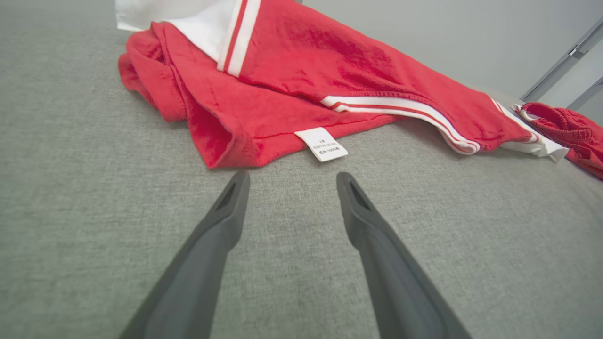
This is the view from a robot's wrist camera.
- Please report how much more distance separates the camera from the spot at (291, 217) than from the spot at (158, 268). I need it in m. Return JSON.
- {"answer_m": 0.031}
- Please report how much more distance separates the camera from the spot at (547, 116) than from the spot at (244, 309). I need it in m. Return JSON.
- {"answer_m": 0.250}
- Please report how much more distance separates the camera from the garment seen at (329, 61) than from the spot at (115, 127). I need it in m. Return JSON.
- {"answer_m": 0.067}
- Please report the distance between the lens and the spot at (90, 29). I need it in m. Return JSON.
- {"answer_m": 0.217}
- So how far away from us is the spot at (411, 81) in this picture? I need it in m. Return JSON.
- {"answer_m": 0.221}
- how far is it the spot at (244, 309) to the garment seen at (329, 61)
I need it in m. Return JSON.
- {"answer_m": 0.189}
